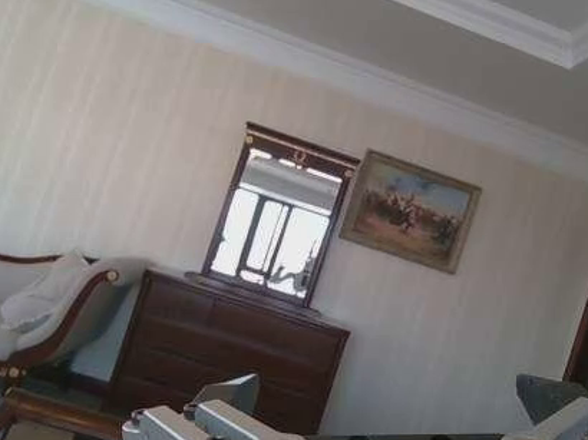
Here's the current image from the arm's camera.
Prompt: Could you estimate how far the painting at (409, 209) is from the camera?
Response: 3.71m

Prompt: how wide the painting at (409, 209) is?
Response: 0.81m

Prompt: From the dark dresser at (228, 350), how far is the painting at (409, 209)?
Response: 1.46m

Prompt: What is the distance between the camera and the dark dresser at (228, 350)?
Response: 3.10m

